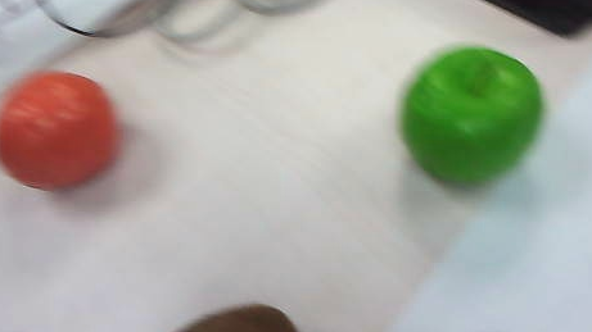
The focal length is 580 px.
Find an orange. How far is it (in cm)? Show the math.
Pixel: (57, 137)
Endpoints: (55, 72), (55, 187)
Apparent size = 187 − 72 = 115 px
True size ≈ 7.2 cm
Depth = focal length × true size / apparent size = 580 × 7.2 / 115 = 36.3 cm
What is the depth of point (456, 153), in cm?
31.4
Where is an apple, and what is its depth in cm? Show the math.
Pixel: (473, 105)
Endpoints: (433, 174), (506, 57)
Apparent size = √((506 − 433)² + (174 − 57)²) = 138 px
True size ≈ 7.8 cm
Depth = focal length × true size / apparent size = 580 × 7.8 / 138 = 32.8 cm
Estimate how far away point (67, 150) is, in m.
0.35
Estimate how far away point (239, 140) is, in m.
0.41
